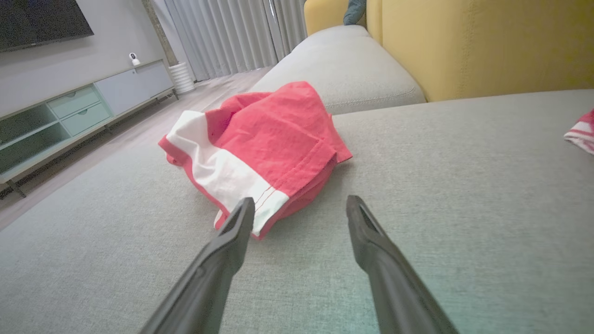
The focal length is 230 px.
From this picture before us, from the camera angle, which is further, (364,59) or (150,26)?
(150,26)

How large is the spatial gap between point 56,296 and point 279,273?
0.220 m

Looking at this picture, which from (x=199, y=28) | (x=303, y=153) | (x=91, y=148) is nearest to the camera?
(x=303, y=153)

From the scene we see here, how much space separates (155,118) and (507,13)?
2765 mm

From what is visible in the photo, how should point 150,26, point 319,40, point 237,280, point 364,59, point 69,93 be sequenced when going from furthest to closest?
point 150,26, point 69,93, point 319,40, point 364,59, point 237,280

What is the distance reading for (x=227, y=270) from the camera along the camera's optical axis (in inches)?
3.09

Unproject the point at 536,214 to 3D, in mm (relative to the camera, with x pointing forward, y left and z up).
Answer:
(152, -167, -20)

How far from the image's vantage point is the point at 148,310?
0.168m

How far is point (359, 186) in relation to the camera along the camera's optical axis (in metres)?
0.211

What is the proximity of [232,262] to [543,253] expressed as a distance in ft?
0.596

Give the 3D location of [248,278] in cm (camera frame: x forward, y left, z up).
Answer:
(16.7, 3.5, -6.8)

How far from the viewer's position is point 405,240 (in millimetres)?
159

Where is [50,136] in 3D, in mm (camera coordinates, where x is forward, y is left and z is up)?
(1675, 1904, 385)

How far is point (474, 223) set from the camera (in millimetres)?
158

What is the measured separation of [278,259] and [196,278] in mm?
110

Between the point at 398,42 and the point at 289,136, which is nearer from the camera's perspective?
the point at 289,136

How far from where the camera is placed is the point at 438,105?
1.087ft

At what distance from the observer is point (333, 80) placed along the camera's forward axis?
620 mm

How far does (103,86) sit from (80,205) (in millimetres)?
2419

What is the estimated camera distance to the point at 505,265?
0.437 feet

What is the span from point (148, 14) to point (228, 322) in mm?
3922

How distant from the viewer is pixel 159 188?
30.1cm
